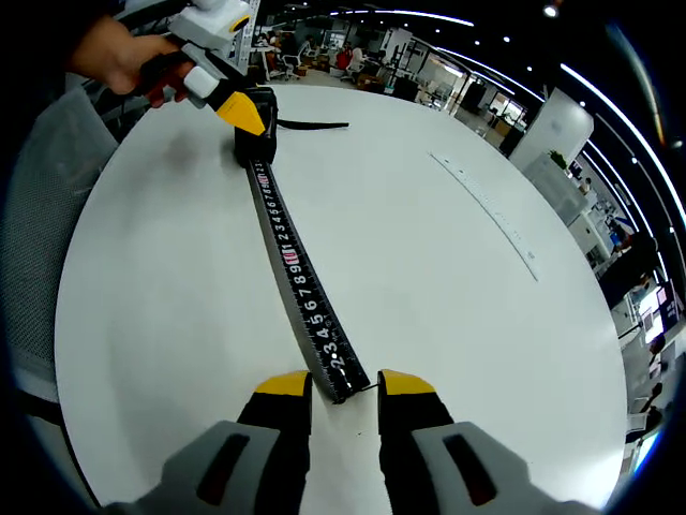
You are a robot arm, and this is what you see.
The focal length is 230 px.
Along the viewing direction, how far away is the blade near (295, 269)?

6.0 in

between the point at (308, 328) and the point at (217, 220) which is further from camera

the point at (217, 220)

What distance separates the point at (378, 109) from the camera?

18.7 in

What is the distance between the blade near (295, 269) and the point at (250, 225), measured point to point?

2.5 in

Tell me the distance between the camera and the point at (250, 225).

6.9 in

